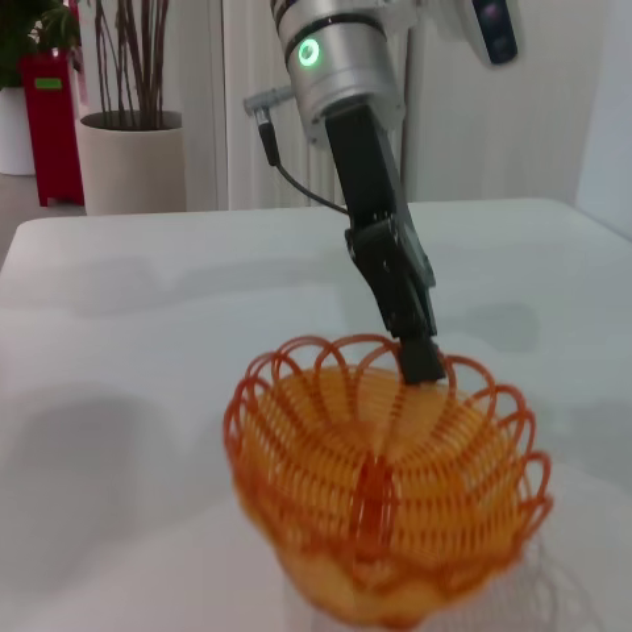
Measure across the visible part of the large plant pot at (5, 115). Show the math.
True span ≈ 35.1 cm
Edge pixels: (1, 91), (12, 174)
Span in the image = √((12 − 1)² + (174 − 91)²) = 84 px
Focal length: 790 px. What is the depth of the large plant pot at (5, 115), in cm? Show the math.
Distance = focal length × true span ÷ span in the image = 790 × 35.1 ÷ 84 = 330.1 cm
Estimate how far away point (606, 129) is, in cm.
87.6
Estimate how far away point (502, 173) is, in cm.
116.3
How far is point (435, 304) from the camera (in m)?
0.642
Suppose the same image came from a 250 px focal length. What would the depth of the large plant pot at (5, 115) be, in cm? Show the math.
Distance = focal length × true span ÷ span in the image = 250 × 35.1 ÷ 84 = 104.5 cm
